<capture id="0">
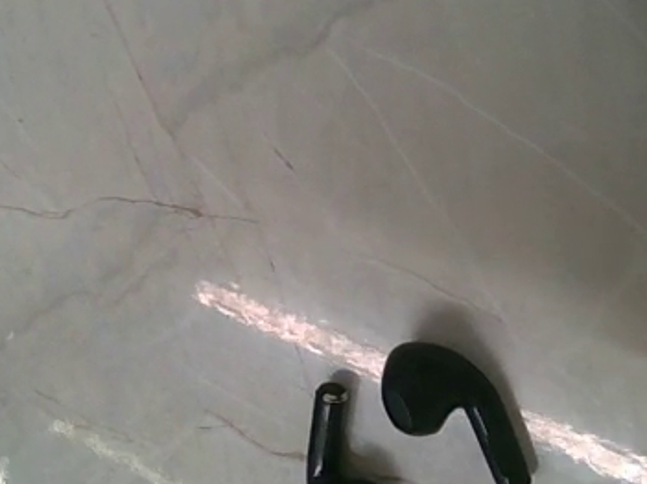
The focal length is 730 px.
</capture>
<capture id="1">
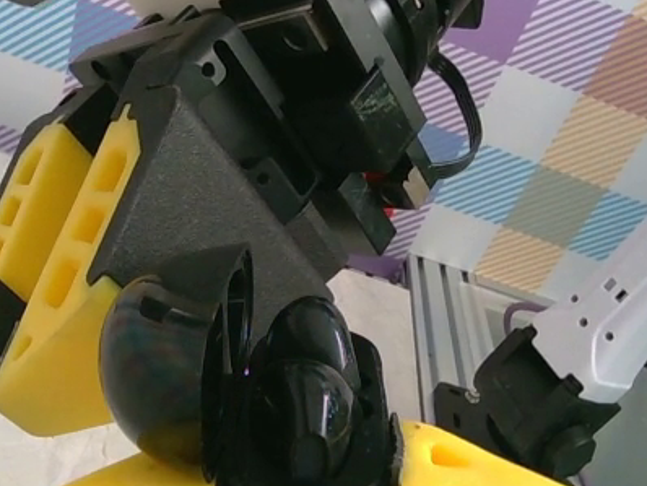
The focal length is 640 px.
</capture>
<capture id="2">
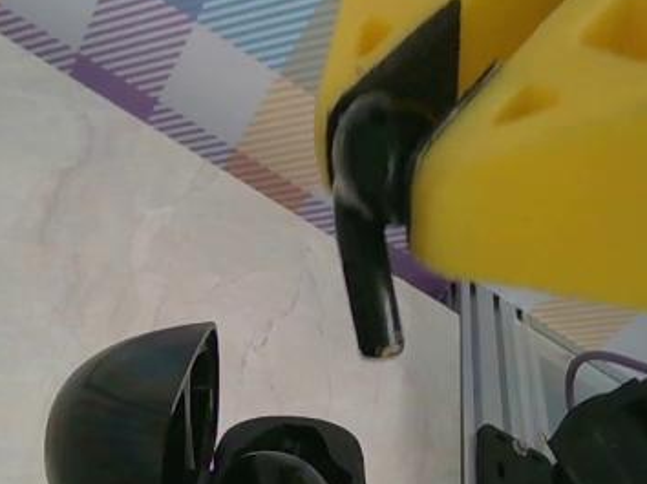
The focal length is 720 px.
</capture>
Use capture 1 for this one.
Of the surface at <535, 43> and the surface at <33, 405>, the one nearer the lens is the surface at <33, 405>.
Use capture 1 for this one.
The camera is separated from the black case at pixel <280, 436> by seven centimetres.
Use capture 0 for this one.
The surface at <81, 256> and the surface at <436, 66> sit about nine centimetres from each other.
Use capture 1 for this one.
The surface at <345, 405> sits seven centimetres from the camera.
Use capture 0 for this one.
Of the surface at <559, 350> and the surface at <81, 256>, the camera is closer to the surface at <559, 350>.
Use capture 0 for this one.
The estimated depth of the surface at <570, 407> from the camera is twelve centimetres.
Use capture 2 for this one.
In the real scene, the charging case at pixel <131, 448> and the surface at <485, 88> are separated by five centimetres, point to point.
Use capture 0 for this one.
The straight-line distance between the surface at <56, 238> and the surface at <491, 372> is ten centimetres.
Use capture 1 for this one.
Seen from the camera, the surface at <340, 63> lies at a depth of thirteen centimetres.
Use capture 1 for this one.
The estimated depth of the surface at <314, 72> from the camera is fourteen centimetres.
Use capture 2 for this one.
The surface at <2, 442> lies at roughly thirty-four centimetres from the camera.
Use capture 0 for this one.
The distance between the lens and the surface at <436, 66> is eleven centimetres.
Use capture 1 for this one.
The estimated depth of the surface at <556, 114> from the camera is sixty-nine centimetres.
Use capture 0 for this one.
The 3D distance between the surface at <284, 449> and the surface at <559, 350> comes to six centimetres.
